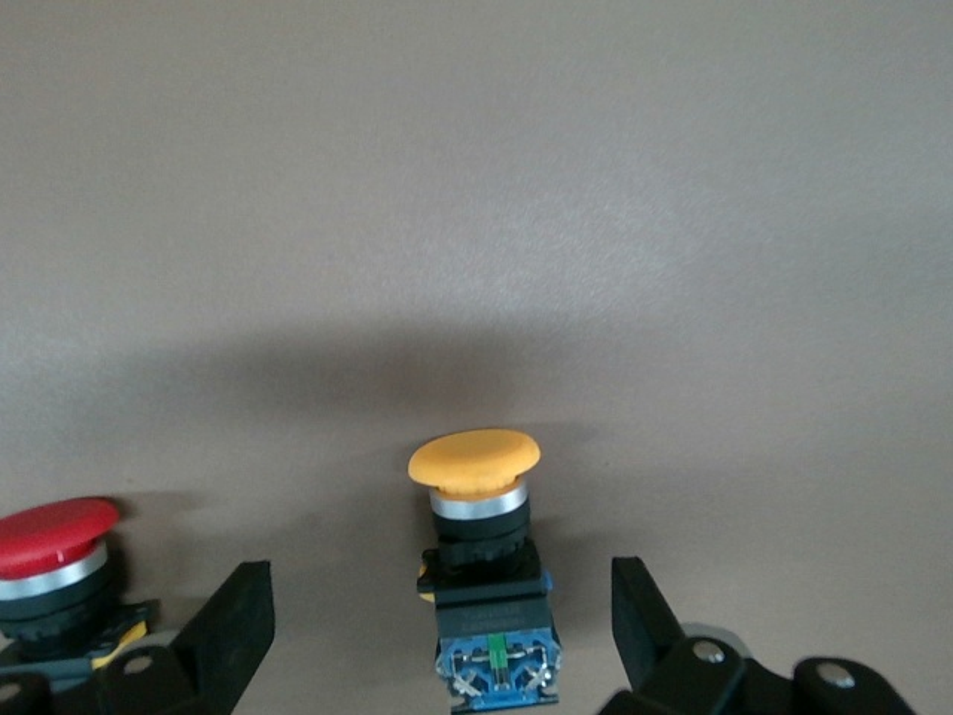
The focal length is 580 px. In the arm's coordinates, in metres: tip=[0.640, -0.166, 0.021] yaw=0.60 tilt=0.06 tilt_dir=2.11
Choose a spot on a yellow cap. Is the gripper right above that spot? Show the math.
Yellow cap: at (478, 462)
Where the gripper would land: (443, 556)
Error right in the picture ~ 0.011 m
Error up in the picture ~ 0.029 m
Picture right, in the arm's axes = (cos(yaw), sin(yaw)) = (cos(0.60), sin(0.60)) = (0.825, 0.565)
Picture up, in the arm's axes = (-sin(yaw), cos(yaw)) = (-0.565, 0.825)
Move = error right * picture right + error up * picture up = 0.011 * (0.825, 0.565) + 0.029 * (-0.565, 0.825) = (-0.007, 0.030) m
New position = tip + move = (0.640, -0.166) + (-0.007, 0.030) = (0.633, -0.136) m
Distance to move = sqrt((-0.007)**2 + 0.030**2) = 0.031 m
Lined up (within 0.02 m)? 0.031 >= 0.02, so no
